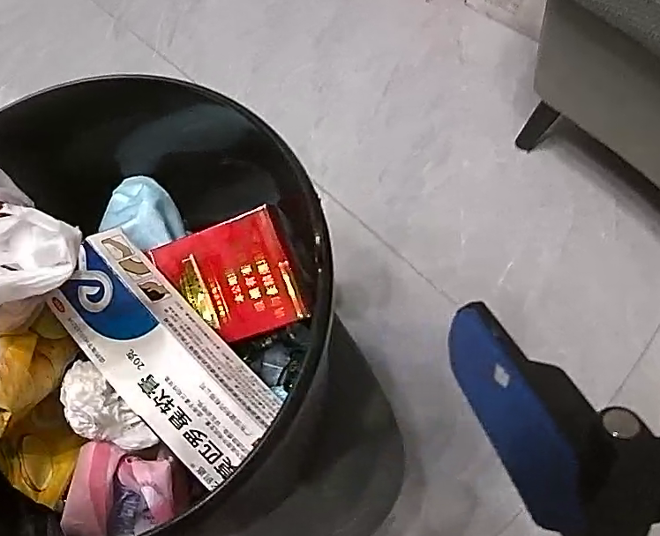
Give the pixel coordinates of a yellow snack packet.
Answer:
(25, 413)

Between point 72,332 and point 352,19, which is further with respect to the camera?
point 352,19

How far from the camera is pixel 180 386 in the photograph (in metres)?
0.22

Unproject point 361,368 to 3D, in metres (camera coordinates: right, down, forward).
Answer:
(0.021, 0.064, 0.342)

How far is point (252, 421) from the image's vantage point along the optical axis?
0.711ft

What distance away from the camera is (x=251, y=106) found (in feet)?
2.58

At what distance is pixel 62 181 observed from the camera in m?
0.27

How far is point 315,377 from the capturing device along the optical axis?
0.558 ft

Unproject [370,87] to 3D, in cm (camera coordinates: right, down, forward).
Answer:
(6.5, -26.6, 78.1)

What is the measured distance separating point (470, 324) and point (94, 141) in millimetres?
231

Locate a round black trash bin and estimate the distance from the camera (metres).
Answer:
[307,202], 0.194 metres

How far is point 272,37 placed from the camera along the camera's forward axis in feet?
2.80

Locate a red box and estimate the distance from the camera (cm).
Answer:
(236, 272), 24.4 cm

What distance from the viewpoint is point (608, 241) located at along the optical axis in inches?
24.89

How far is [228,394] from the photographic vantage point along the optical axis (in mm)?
219

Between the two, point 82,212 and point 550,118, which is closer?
point 82,212

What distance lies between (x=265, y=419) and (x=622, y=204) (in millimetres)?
615

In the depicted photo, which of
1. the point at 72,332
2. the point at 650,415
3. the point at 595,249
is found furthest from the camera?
the point at 595,249

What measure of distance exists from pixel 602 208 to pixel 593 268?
0.289 ft

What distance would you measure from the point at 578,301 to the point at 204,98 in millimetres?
533
